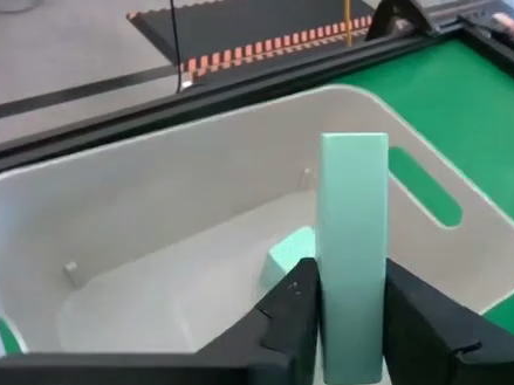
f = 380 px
Question: How far should the jaws open to grab the mint green bar at [351, 251] in cm? Number only.
Answer: 1.6

Question: Which one is deeper in the image, the white bin at [165, 281] or the mint green bar at [351, 251]?
Answer: white bin

Question: Please determine how far apart the white bin at [165, 281] and the mint green bar at [351, 251] are. In cm, please. Number only.
Answer: 14.5

Question: Longest visible extent of the mint green bar at [351, 251] in cm? Number only.
Answer: 6.1

